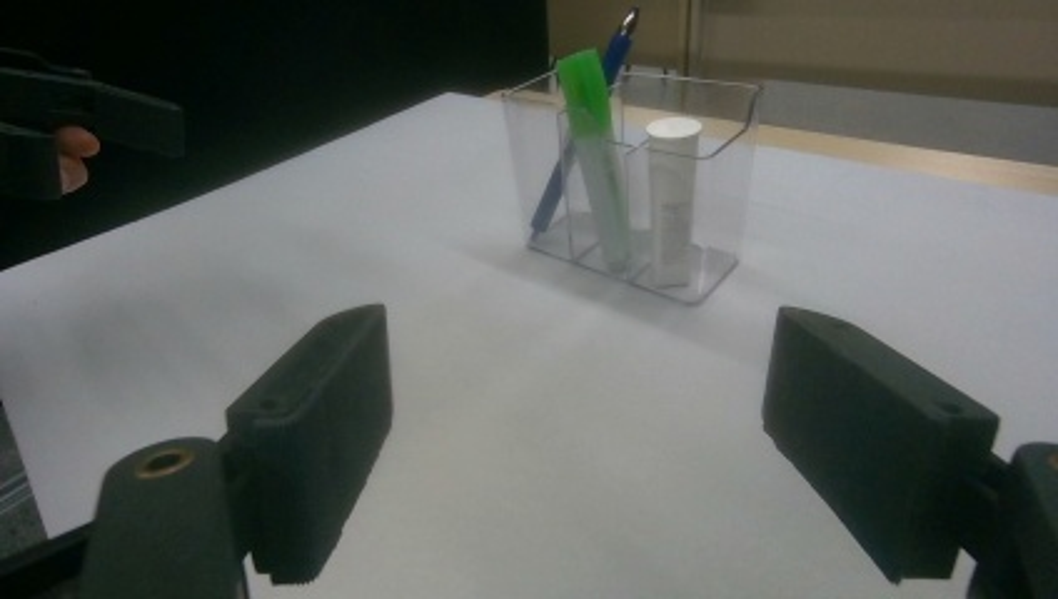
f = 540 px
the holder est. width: 13.4 centimetres
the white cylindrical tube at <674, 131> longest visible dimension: 8.6 centimetres
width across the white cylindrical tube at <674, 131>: 2.0 centimetres
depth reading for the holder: 32.5 centimetres
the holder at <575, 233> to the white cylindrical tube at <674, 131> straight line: 8.8 centimetres
